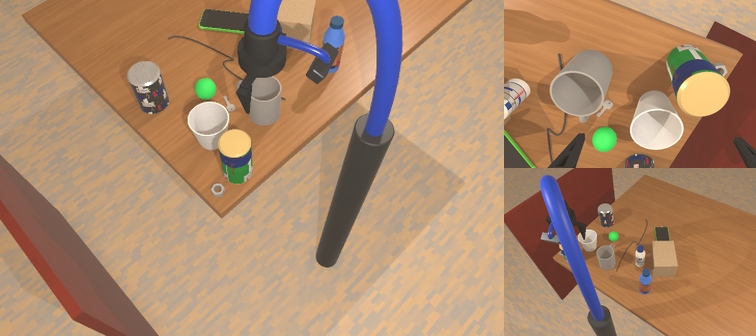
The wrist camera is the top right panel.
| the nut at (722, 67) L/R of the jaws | Right. |
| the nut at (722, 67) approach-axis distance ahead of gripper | 0.21 m. |
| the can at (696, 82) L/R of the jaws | Right. |
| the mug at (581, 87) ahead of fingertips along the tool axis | 0.21 m. |
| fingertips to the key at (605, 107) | 0.27 m. |
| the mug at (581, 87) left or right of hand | Left. |
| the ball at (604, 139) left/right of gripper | Left. |
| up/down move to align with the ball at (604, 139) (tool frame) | Down 0.18 m. |
